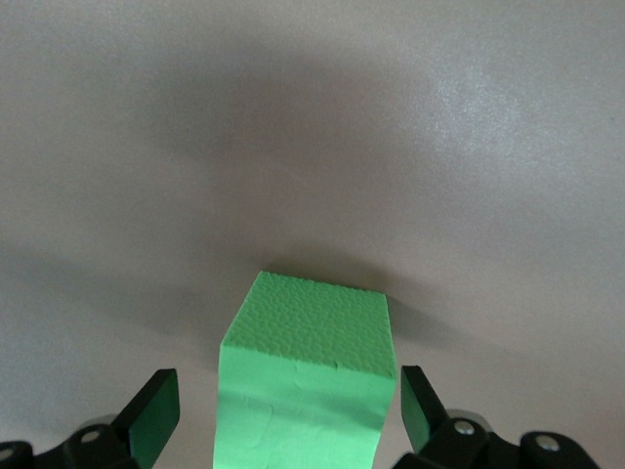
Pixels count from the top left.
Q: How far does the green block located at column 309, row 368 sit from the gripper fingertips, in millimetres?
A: 45
